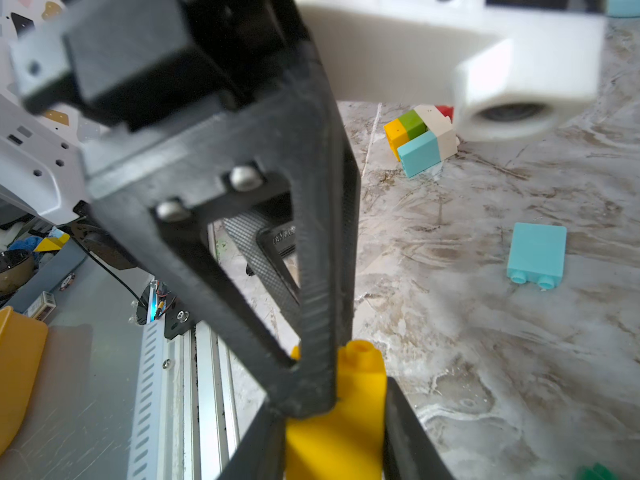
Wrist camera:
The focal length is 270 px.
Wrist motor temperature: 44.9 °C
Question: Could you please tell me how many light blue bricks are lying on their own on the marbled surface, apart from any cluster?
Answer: One light blue brick

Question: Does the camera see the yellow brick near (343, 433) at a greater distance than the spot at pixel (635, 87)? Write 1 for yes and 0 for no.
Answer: 0

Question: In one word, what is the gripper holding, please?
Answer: Brick

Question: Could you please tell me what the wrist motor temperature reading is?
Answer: 44.9 °C

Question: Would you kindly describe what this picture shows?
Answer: A black and white robot gripper grasps a yellow toy brick above a marbled surface where a light blue brick and a small cluster of colourful bricks are lying, with a metal rail and a yellow object off to the left.

